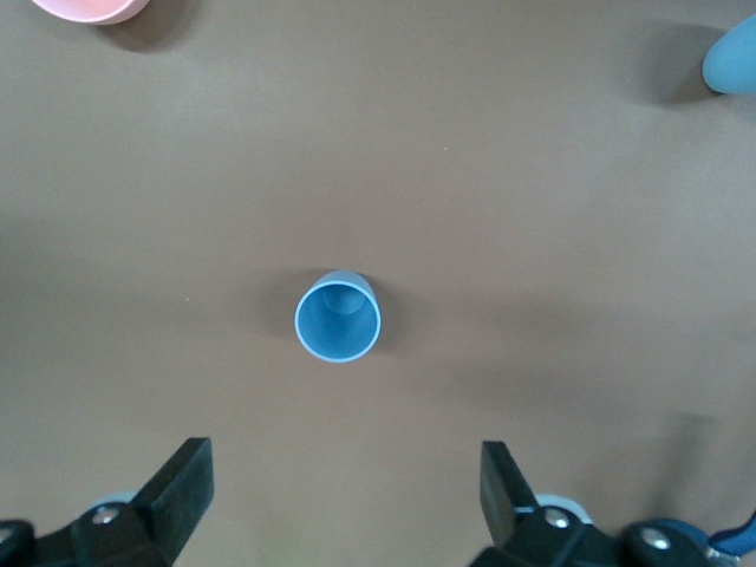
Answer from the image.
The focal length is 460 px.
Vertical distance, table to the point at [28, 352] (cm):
0
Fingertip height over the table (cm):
36
